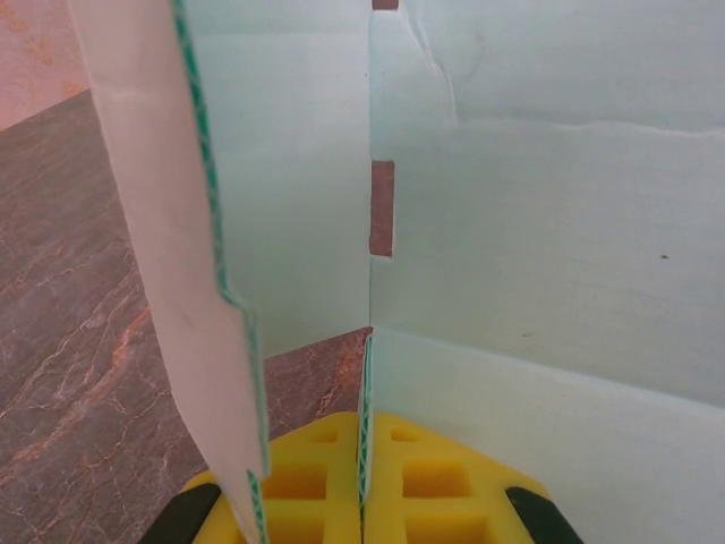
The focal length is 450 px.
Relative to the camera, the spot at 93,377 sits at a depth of 8.0 in.
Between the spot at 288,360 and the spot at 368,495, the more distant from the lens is the spot at 288,360.
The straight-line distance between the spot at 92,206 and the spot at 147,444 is 6.7 in.
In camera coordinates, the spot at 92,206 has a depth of 11.0 in.
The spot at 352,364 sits 7.0 in from the camera.
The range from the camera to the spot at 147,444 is 7.1 in.
